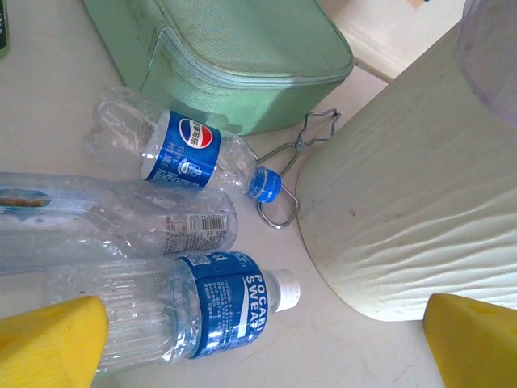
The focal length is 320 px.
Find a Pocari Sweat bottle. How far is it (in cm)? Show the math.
Location: (192, 306)
Edges: (169, 260), (179, 358)
Apparent span = √((179 - 169)² + (358 - 260)²) = 99 px
Real span ≈ 5.4 cm
Depth = focal length · real span / apparent span = 320 · 5.4 / 99 = 17.5 cm
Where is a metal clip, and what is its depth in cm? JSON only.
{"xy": [299, 145], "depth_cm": 36.4}
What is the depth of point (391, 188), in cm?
23.4
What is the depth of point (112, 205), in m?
0.183
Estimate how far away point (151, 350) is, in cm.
16.1
